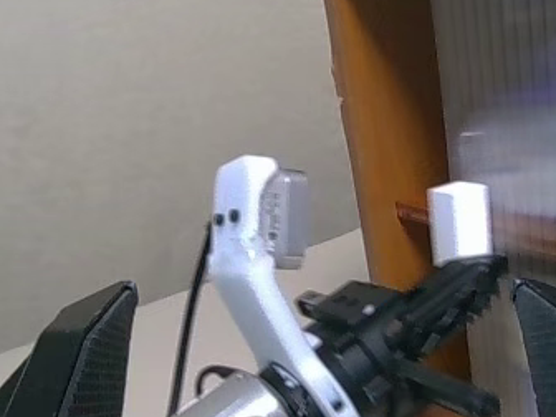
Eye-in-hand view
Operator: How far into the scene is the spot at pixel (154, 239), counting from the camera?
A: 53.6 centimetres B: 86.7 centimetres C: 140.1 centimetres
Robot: B
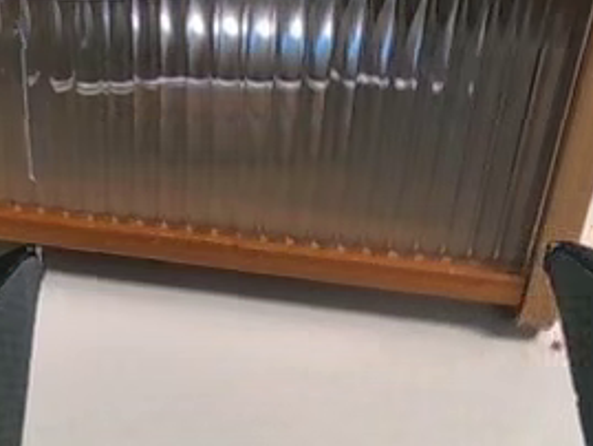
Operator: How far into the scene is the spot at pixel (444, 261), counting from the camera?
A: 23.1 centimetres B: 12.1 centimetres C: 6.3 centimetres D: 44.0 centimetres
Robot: A
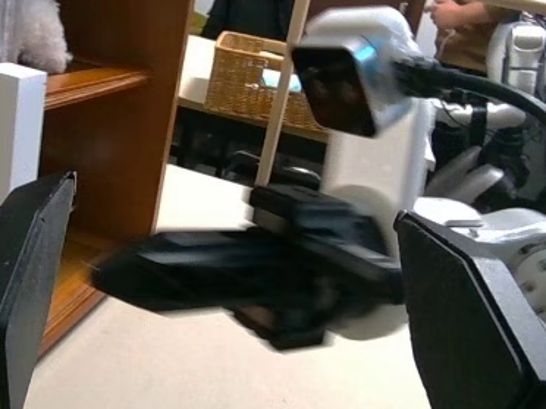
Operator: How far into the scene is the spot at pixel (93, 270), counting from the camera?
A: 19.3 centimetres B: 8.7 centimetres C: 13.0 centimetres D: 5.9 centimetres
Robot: A
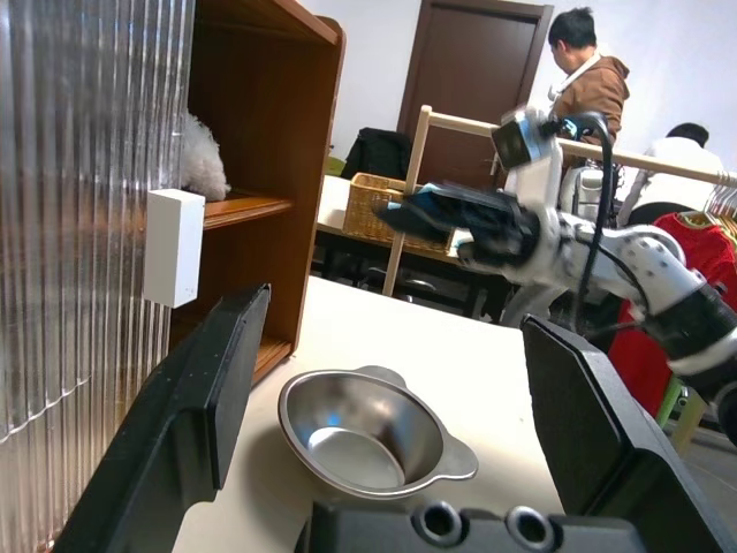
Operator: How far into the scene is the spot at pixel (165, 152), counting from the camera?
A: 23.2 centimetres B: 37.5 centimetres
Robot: A
